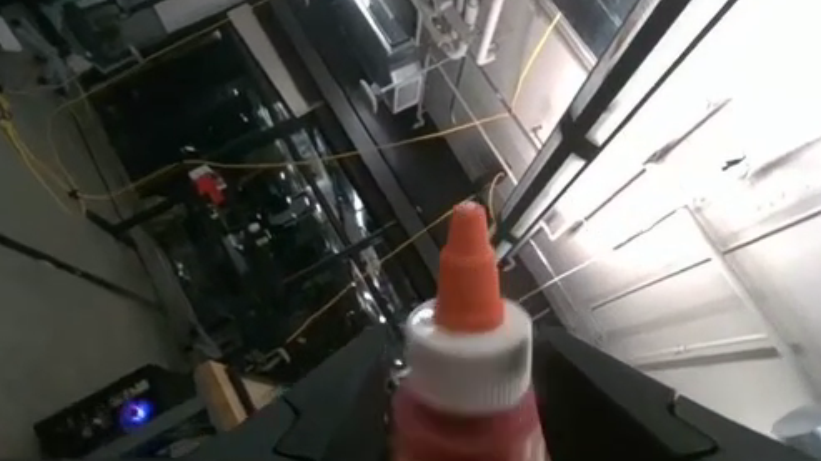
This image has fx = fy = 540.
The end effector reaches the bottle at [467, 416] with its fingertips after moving 0mm right, 15mm down and 2mm back.
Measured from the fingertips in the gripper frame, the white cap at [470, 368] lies 1mm right, 3mm down and 2mm back.
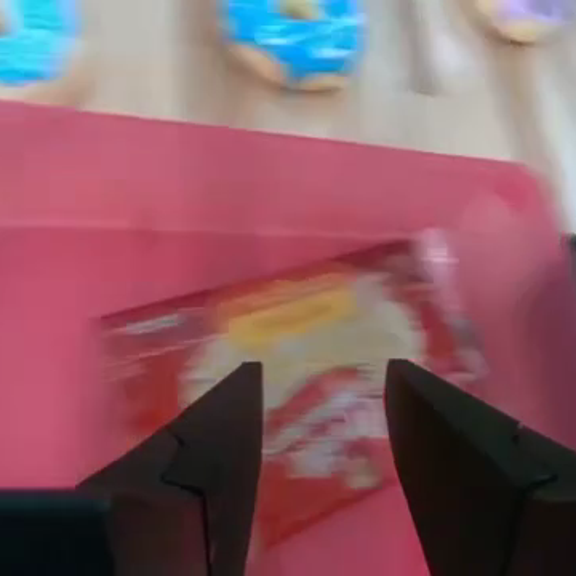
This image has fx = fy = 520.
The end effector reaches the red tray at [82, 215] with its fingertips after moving 96mm left, 11mm up and 121mm forward.
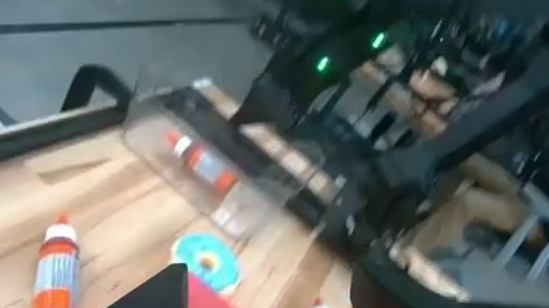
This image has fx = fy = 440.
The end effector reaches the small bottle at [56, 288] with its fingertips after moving 157mm left, 131mm down and 217mm forward.
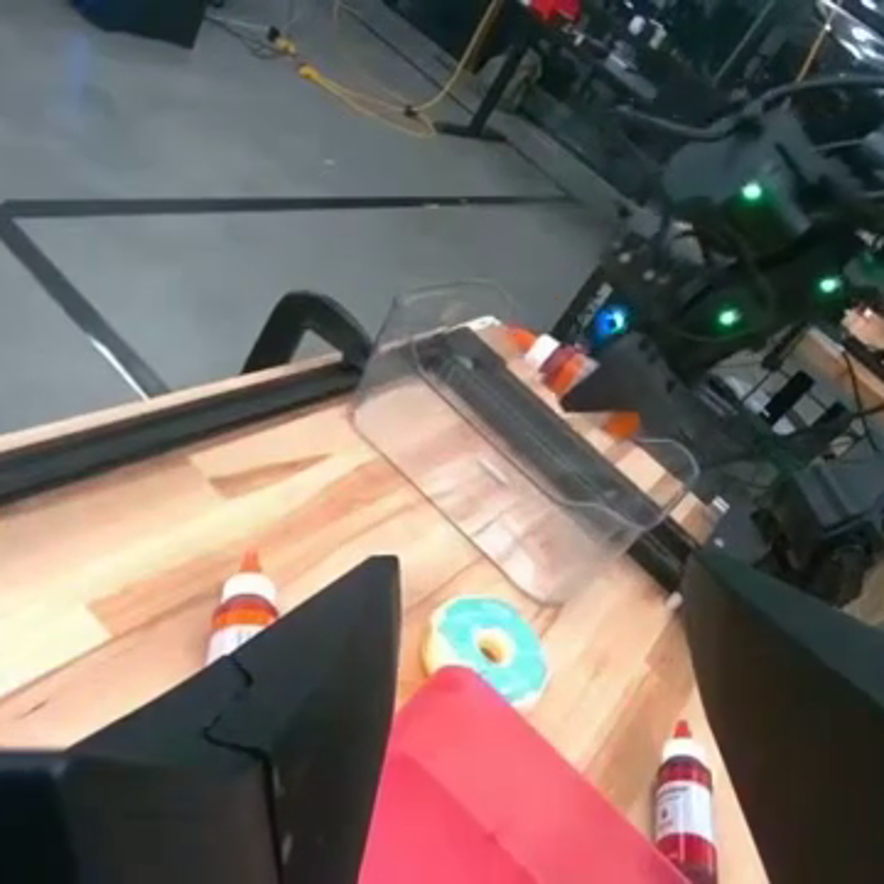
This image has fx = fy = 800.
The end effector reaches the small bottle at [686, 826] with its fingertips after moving 109mm right, 311mm down and 265mm forward.
